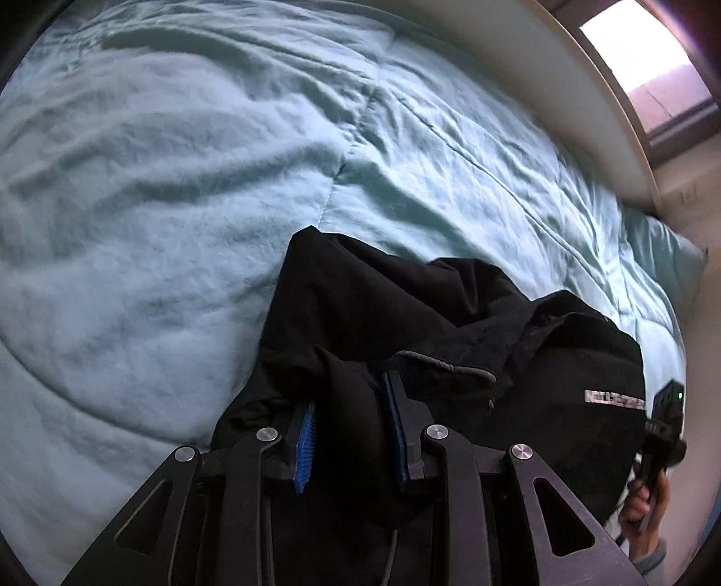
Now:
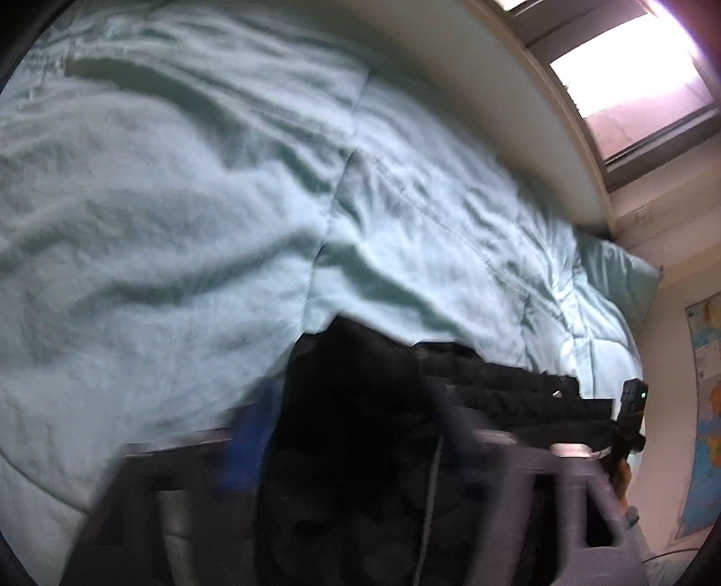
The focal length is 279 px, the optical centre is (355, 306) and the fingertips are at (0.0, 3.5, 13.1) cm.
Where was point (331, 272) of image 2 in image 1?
[352, 188]
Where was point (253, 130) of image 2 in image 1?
[276, 69]
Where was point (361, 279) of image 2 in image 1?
[383, 197]
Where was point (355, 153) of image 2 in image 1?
[379, 89]
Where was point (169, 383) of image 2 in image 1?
[171, 265]
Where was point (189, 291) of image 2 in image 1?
[205, 191]
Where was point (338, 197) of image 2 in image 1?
[362, 126]
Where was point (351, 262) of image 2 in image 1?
[373, 179]
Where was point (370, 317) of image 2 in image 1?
[392, 233]
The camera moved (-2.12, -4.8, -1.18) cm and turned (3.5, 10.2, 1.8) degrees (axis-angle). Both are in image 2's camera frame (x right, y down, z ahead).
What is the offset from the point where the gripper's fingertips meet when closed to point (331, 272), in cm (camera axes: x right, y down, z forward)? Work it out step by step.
Match in image 1: (352, 188)
Lens distortion: too large to triangulate
Depth by eye ≈ 19.0 cm
Right of the camera = (x - centre x) × depth / focal length = (331 - 355) × 19.0 / 279 = -1.6 cm
Down from the camera = (y - centre y) × depth / focal length = (272 - 306) × 19.0 / 279 = -2.3 cm
From the fingertips = (right, down, depth) - fingertips = (-1.6, -2.3, 19.0) - (0.0, 3.5, 13.1) = (-1.6, -5.8, 5.9) cm
Between the fingers? no
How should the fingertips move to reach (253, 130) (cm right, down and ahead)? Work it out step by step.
Match in image 1: (276, 69)
Lens distortion: too large to triangulate
Depth by eye ≈ 16.6 cm
Right of the camera ≈ -7.6 cm
Down from the camera ≈ -13.0 cm
From the fingertips = (right, down, depth) - fingertips = (-7.6, -13.0, 16.6) - (0.0, 3.5, 13.1) = (-7.6, -16.5, 3.5) cm
Between the fingers? no
